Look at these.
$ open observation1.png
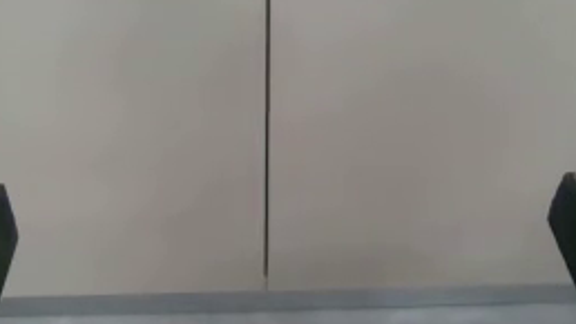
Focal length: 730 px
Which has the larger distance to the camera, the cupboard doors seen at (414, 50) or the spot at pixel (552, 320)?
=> spot at pixel (552, 320)
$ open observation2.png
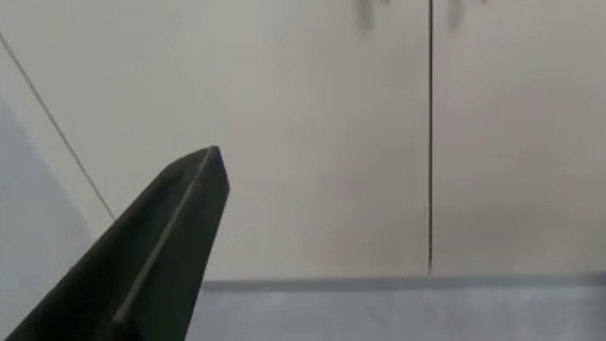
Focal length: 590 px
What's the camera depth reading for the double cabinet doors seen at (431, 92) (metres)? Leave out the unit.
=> 0.560
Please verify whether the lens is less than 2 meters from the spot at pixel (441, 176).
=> Yes
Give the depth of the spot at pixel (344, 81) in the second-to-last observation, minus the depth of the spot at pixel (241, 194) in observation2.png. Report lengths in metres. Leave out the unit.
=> -0.134
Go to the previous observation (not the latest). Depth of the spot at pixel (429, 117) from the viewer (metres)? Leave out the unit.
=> 0.587
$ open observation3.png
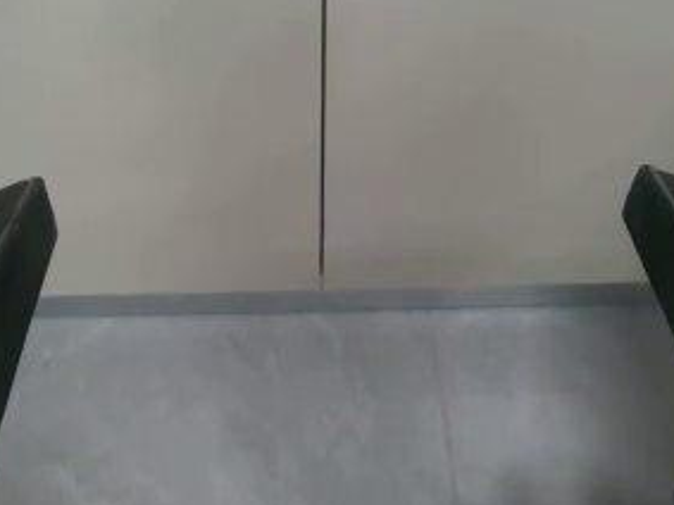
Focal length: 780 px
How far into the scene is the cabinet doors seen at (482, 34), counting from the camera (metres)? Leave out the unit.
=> 0.527
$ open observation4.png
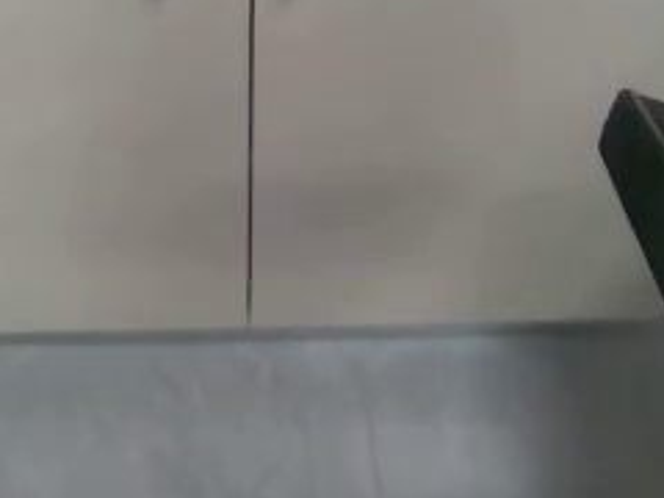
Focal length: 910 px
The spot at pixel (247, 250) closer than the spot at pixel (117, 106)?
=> No
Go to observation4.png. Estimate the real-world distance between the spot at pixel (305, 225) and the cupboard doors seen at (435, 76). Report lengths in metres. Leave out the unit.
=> 0.178
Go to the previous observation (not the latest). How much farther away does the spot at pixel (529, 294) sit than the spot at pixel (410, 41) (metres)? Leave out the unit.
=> 0.316
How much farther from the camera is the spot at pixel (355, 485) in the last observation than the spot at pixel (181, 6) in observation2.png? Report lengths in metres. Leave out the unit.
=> 0.366
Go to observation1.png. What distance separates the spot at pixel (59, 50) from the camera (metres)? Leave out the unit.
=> 0.508
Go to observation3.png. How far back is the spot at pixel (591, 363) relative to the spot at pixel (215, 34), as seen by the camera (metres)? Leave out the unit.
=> 0.311
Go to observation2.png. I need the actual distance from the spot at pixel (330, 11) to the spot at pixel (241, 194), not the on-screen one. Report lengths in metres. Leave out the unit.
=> 0.261
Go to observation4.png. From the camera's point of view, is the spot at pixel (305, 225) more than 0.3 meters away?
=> Yes
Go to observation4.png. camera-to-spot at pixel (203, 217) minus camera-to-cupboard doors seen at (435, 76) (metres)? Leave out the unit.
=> 0.094
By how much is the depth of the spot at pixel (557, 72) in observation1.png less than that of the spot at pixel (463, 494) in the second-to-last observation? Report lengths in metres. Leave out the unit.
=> 0.151
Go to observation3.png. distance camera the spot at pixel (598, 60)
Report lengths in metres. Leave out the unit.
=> 0.555
